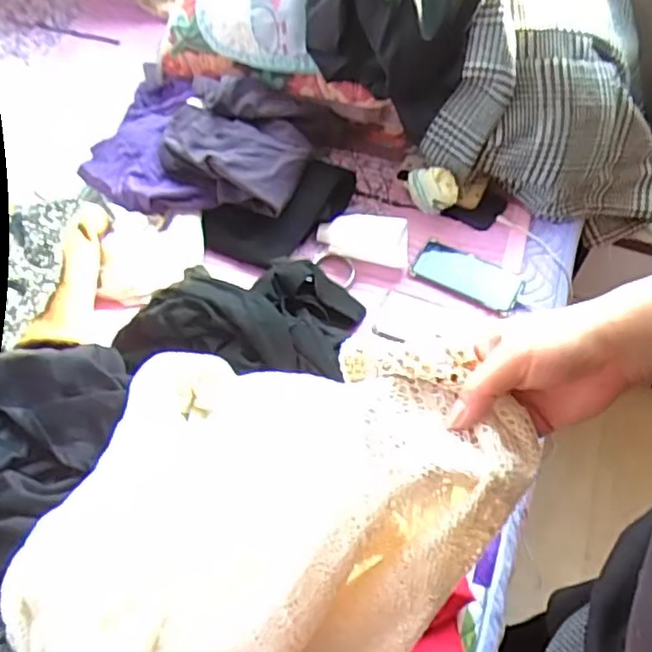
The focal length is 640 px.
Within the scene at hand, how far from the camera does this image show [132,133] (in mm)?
943

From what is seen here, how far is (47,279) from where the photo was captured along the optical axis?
0.811 metres

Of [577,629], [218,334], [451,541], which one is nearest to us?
[451,541]

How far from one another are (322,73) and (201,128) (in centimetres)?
19.9

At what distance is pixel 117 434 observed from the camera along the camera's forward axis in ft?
2.364

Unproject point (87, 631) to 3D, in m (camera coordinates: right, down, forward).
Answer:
(-0.214, 0.275, 0.576)

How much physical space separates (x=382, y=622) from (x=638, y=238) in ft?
2.797

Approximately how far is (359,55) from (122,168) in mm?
376

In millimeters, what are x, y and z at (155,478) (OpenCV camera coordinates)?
(-189, 169, 707)

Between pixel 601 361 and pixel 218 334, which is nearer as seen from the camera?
pixel 601 361

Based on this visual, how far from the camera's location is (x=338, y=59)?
3.061 feet

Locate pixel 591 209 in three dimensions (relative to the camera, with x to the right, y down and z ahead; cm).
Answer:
(42.6, -18.7, 102.8)

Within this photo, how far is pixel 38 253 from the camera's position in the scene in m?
0.828

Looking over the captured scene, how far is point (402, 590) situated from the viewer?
1.409 ft

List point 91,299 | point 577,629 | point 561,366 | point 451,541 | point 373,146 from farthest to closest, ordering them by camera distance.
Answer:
point 373,146, point 91,299, point 577,629, point 451,541, point 561,366

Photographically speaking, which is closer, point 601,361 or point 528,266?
point 601,361

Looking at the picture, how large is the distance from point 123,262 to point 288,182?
26.3 cm

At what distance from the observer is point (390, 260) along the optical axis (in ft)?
3.073

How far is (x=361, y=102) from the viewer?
0.984 meters

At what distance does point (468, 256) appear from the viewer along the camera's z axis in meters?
0.937

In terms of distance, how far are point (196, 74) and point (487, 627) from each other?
87.9 cm

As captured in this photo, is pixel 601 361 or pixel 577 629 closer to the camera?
pixel 601 361

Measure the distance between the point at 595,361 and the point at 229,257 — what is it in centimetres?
65.6
